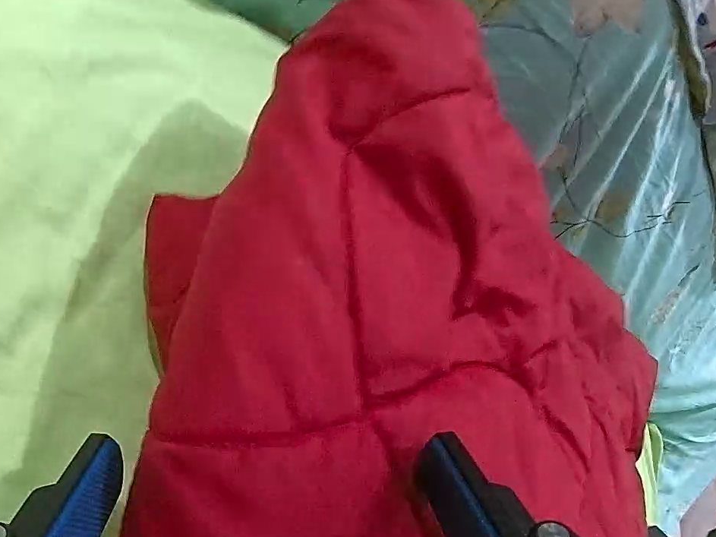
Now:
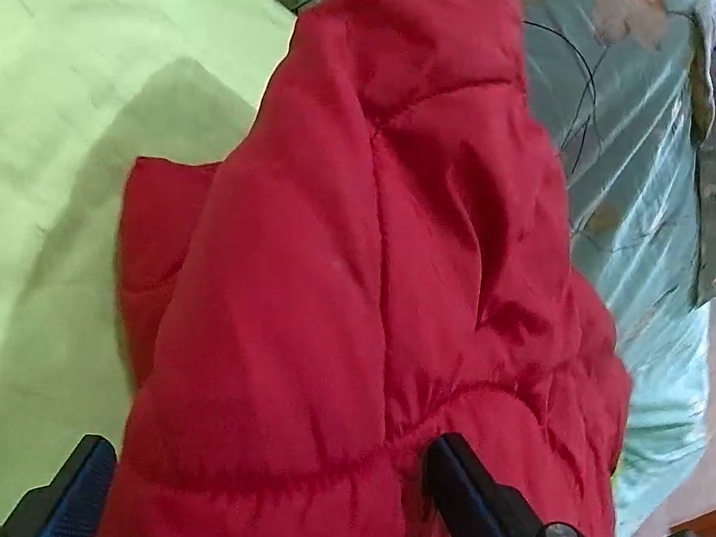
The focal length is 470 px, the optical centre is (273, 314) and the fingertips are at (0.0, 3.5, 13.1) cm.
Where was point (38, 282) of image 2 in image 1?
[78, 304]
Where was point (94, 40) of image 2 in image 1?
[108, 95]
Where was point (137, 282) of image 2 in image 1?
[161, 299]
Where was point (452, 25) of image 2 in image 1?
[409, 47]
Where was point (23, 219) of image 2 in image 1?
[62, 254]
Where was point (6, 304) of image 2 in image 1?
[53, 323]
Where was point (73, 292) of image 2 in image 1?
[109, 310]
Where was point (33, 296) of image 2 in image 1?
[76, 316]
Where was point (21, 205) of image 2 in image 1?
[60, 242]
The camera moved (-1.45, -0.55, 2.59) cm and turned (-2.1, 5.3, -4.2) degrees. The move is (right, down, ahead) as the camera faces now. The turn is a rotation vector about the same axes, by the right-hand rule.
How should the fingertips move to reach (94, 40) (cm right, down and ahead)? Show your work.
Same point in image 1: (108, 95)
Lens distortion: too large to triangulate
Estimated depth ≈ 15.0 cm
Right of the camera ≈ -6.9 cm
Down from the camera ≈ -10.6 cm
From the fingertips = (right, down, depth) − fingertips = (-6.9, -10.6, 15.0) − (0.0, 3.5, 13.1) = (-6.9, -14.1, 1.9) cm
Between the fingers? no
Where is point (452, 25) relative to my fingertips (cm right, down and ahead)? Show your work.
Same point in image 1: (409, 47)
Lens distortion: too large to triangulate
Estimated depth ≈ 11.3 cm
Right of the camera ≈ 5.3 cm
Down from the camera ≈ -8.6 cm
From the fingertips = (right, down, depth) − fingertips = (5.3, -8.6, 11.3) − (0.0, 3.5, 13.1) = (5.3, -12.1, -1.8) cm
Between the fingers? no
